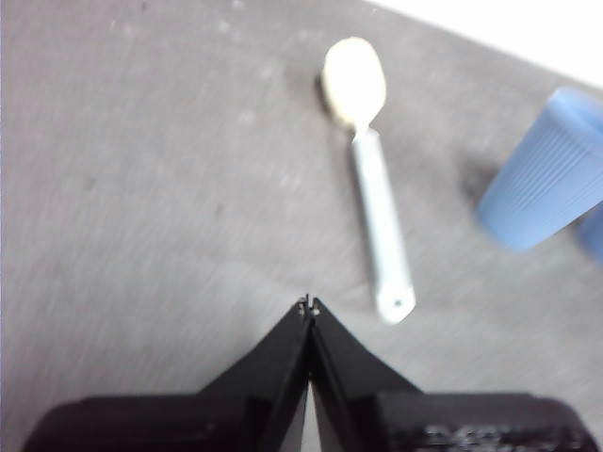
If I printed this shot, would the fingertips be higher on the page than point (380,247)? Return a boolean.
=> False
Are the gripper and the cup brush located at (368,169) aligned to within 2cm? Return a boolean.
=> False
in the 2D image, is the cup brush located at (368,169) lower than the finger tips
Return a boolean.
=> False
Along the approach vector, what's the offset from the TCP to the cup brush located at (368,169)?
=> About 20.1cm
